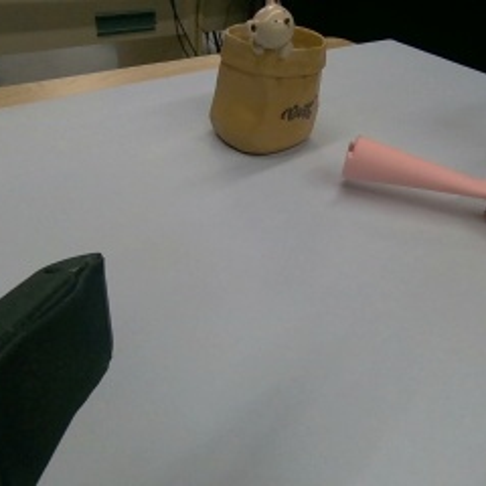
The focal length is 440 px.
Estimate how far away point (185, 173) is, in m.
0.304
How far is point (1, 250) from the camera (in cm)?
22.5
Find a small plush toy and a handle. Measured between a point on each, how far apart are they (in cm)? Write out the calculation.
Small plush toy: at (270, 25), depth ~ 27.1 cm
Handle: at (377, 163), depth ~ 28.8 cm
Offset in the image plane ~ 10.8 cm
Depth offset = 28.8 - 27.1 = 1.7 cm
Straight-line distance = sqrt(offset in the image plane**2 + depth offset**2) = sqrt(10.8**2 + 1.7**2) = 10.9 cm
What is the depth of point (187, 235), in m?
0.251
